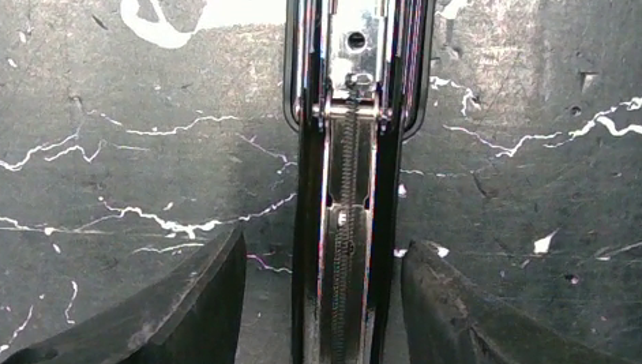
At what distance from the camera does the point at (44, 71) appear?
approx. 0.162 m
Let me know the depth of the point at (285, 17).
approx. 0.157 m
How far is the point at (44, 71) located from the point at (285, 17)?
approx. 0.068 m
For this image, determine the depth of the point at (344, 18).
approx. 0.130 m
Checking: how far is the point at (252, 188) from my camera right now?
approx. 0.165 m
